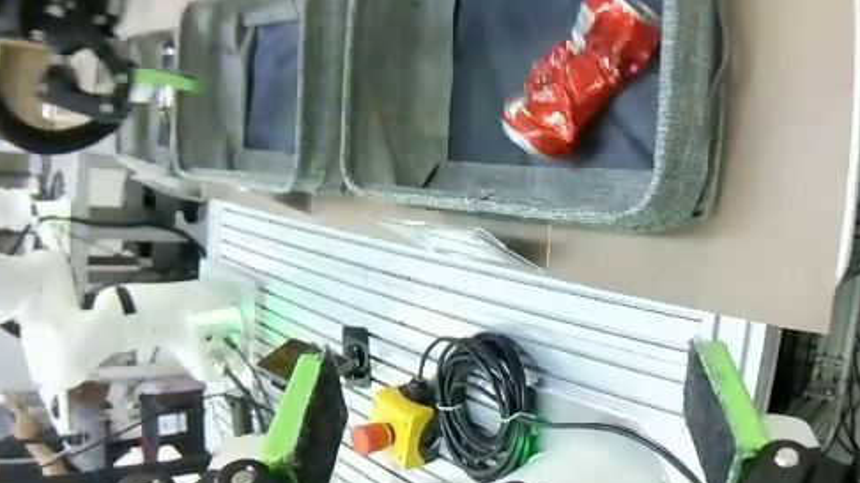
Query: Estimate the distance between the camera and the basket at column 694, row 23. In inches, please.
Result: 13.7
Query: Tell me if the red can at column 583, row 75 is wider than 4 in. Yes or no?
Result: no
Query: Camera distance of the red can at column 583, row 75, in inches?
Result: 16.4
